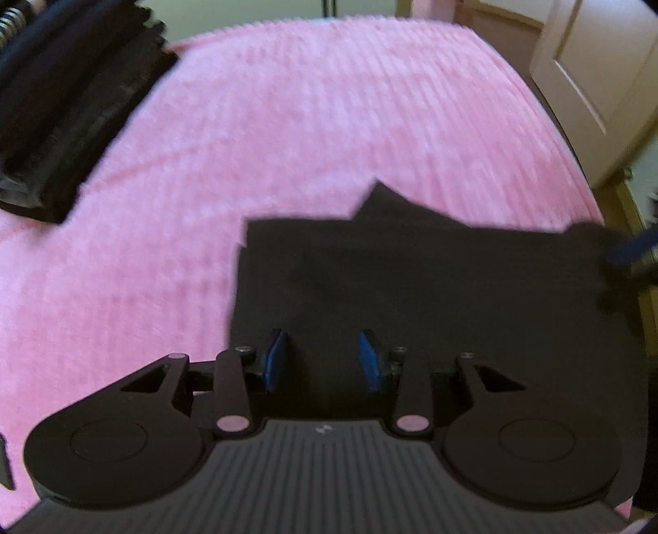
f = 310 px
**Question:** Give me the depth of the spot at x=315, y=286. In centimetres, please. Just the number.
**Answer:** 19.4

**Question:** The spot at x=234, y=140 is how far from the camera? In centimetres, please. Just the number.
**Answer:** 27.6

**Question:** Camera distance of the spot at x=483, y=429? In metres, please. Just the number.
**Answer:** 0.057

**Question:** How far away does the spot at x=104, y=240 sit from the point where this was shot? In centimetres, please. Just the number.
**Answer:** 24.3

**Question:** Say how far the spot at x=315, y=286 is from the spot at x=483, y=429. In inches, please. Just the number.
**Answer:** 5.8

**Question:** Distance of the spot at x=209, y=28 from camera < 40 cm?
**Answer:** No.

